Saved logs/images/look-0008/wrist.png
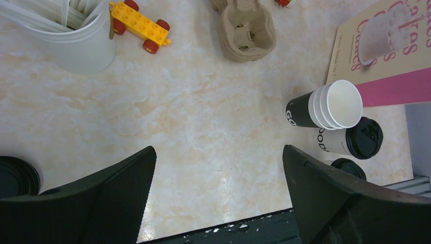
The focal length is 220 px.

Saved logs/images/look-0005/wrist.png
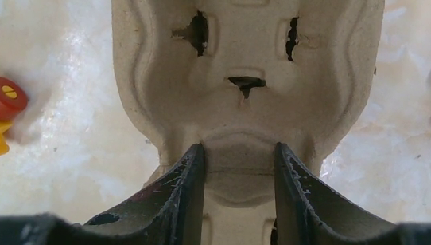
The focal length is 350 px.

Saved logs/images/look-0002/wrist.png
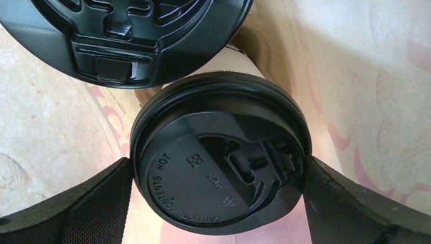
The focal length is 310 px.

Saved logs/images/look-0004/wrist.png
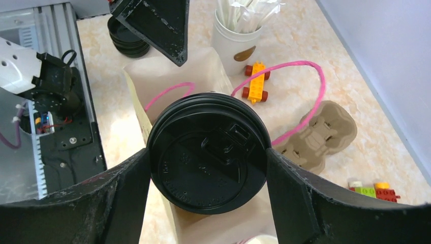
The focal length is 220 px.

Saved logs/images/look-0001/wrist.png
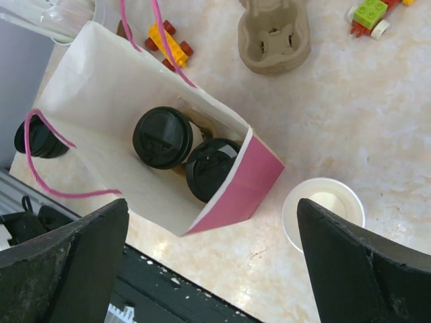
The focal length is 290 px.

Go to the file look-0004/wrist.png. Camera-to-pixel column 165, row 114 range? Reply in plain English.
Around 5.6 in.
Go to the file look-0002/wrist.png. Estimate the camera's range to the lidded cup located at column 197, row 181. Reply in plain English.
The camera is 5.3 in from the lidded cup located at column 197, row 181.
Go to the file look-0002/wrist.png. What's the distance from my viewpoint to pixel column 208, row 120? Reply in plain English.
4.7 in.
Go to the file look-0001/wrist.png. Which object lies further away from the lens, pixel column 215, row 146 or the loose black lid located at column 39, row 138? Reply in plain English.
That would be the loose black lid located at column 39, row 138.
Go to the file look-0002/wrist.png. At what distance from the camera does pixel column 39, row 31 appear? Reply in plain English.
Roughly 4.0 in from the viewpoint.
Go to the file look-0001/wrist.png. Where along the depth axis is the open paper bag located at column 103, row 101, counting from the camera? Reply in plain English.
It's about 14.4 in away.
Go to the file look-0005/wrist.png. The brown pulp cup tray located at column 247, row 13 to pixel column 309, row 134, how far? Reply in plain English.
My estimate is 2.7 in.
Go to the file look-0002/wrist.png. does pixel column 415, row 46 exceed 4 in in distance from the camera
yes
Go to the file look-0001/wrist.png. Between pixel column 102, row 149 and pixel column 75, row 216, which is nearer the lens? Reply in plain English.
pixel column 102, row 149
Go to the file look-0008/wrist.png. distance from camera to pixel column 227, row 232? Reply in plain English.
Pixel column 227, row 232 sits about 17.5 in away.
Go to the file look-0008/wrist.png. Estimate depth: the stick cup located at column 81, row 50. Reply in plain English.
About 11.3 in.
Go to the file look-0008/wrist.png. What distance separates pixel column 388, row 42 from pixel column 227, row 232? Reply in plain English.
20.5 in or so.
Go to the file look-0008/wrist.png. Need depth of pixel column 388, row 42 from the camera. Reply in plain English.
Approximately 18.0 in.
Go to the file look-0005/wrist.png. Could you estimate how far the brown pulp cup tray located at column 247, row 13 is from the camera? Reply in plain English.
Somewhere near 6.6 in.
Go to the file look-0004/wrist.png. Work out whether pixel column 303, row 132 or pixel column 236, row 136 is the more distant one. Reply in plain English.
I think pixel column 303, row 132.
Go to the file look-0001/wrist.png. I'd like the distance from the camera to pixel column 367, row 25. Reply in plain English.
Roughly 16.8 in.
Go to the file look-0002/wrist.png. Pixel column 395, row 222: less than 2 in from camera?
no
